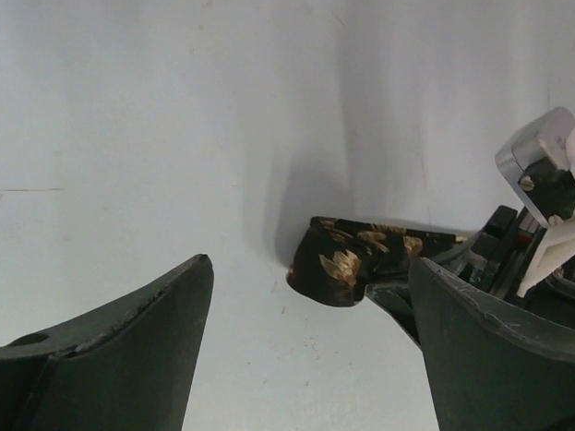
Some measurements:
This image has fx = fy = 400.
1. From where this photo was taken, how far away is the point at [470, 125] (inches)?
About 14.1 inches
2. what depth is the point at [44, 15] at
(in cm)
About 20.5 centimetres
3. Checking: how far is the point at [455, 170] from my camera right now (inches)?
About 13.9 inches
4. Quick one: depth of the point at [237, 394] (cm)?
About 26.9 centimetres
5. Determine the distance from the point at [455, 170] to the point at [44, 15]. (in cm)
About 31.8 centimetres
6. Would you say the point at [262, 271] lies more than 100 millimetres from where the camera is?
Yes
